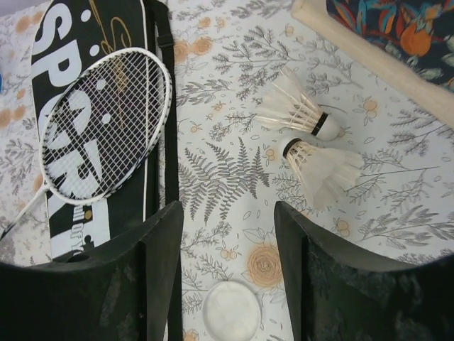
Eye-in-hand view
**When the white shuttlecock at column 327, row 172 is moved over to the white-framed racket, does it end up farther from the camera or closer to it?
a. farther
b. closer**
a. farther

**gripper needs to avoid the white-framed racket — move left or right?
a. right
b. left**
a. right

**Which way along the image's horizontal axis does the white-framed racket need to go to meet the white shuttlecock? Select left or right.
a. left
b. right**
b. right

